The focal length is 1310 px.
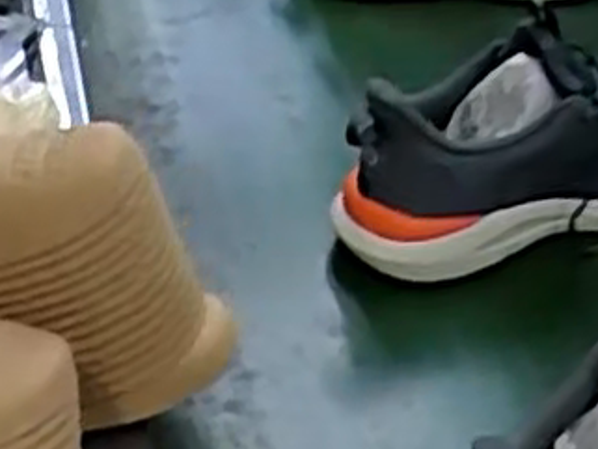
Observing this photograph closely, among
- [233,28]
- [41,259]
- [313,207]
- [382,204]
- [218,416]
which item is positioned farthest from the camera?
[233,28]

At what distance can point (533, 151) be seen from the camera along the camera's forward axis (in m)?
0.846

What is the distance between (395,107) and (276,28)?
16.39 inches

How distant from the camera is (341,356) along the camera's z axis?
0.815 meters

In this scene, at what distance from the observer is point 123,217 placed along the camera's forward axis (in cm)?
65.2

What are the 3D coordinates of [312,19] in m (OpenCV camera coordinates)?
(0.012, -0.190, 1.204)

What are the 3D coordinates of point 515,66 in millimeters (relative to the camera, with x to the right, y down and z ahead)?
(144, -106, 863)

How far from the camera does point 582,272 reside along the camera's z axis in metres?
0.908

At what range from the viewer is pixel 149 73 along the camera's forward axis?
3.599 feet

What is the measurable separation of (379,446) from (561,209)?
233 millimetres

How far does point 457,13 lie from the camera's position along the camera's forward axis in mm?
1198

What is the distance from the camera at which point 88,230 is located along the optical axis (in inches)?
25.49

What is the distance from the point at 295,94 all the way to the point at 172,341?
419 millimetres

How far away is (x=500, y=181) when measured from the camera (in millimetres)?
850

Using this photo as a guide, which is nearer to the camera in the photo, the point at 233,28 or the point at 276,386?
the point at 276,386

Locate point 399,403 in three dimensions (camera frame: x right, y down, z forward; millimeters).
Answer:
(61, 108, 794)

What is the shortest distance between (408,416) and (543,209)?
0.189 meters

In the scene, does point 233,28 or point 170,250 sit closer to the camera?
point 170,250

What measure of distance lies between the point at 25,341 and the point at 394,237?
0.296 meters

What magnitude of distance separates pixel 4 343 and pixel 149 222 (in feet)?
0.299

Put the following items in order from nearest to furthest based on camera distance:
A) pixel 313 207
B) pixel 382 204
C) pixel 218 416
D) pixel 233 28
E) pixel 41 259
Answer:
pixel 41 259 < pixel 218 416 < pixel 382 204 < pixel 313 207 < pixel 233 28

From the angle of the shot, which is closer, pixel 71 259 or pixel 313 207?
pixel 71 259

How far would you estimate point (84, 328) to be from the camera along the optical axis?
0.669 meters
